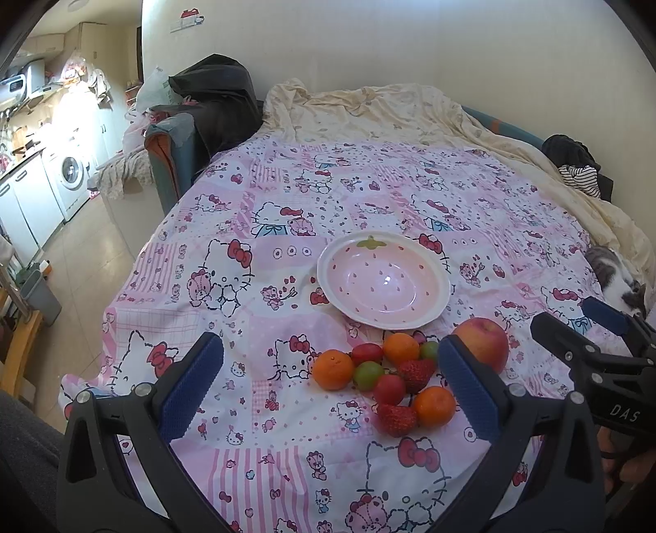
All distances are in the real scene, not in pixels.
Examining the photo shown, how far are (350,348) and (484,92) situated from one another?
1668 millimetres

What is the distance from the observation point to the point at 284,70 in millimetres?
1228

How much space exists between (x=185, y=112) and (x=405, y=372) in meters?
0.800

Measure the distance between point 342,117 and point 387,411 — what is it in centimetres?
132.8

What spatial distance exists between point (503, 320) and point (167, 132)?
2.321ft

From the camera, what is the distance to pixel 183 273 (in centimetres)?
33.2

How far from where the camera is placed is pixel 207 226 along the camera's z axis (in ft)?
1.299

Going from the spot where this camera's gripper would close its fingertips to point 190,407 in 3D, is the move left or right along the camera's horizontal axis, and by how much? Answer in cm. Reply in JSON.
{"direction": "left", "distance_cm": 5.2}

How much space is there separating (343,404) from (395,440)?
0.214 feet

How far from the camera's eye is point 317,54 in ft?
3.952

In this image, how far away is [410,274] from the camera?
1.297ft

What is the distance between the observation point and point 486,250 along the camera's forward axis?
0.420 metres

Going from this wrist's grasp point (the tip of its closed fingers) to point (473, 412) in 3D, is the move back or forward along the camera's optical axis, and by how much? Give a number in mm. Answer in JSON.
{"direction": "back", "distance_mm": 63}

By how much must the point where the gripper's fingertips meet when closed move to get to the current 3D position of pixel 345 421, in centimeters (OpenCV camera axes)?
(1.5, 11.2, 7.0)

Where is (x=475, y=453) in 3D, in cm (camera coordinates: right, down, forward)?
(14.5, 18.9, 16.5)

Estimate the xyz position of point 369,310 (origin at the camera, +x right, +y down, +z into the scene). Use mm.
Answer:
(55, 65, 340)

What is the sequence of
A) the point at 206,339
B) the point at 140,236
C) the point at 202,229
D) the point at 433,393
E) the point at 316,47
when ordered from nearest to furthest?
the point at 206,339
the point at 433,393
the point at 202,229
the point at 140,236
the point at 316,47

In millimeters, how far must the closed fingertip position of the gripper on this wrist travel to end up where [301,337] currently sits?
165

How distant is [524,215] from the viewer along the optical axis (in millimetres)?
542

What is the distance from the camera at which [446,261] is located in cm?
40.8

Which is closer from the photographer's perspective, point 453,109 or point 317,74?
point 453,109

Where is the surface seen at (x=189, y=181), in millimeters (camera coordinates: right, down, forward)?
(-340, -199, 523)

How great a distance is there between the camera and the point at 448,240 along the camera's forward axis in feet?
1.436

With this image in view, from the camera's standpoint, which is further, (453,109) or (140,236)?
(453,109)

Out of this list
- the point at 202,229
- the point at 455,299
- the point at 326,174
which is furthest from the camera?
the point at 326,174

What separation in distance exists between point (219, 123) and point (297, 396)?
1.023 m
